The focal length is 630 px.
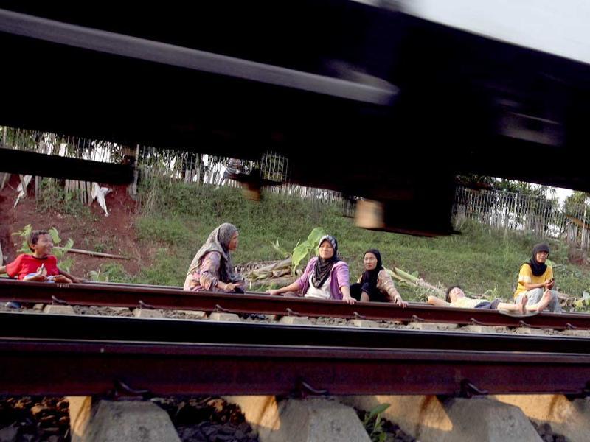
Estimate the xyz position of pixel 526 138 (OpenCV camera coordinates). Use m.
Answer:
(0.99, -0.35, 2.70)

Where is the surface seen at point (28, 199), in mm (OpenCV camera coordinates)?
(-5744, -469, 13609)

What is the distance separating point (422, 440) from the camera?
109 inches

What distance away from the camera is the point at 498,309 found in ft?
23.7

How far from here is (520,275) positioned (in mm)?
7836

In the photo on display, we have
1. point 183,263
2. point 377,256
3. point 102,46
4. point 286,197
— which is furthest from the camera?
point 183,263

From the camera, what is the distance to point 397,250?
50.6 ft

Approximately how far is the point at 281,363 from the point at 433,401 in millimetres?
739

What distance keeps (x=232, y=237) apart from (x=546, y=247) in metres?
3.79

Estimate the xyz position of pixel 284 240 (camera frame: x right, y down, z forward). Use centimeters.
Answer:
(-23, 42, 1367)

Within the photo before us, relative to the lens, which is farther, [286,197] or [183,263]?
[183,263]

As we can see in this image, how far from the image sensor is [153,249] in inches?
512

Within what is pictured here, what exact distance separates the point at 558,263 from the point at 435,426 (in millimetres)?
15854

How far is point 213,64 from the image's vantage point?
7.34 ft

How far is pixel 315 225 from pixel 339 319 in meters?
8.72

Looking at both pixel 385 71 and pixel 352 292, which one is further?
pixel 352 292

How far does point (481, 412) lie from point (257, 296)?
3623 mm

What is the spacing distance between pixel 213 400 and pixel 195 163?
3.75 ft

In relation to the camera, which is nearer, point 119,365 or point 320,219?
point 119,365

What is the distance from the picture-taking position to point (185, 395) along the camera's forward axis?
2.46 metres

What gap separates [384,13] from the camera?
91.3 inches

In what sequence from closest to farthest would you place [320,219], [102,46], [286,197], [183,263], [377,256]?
[102,46] < [286,197] < [377,256] < [183,263] < [320,219]

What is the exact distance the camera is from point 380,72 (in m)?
2.48
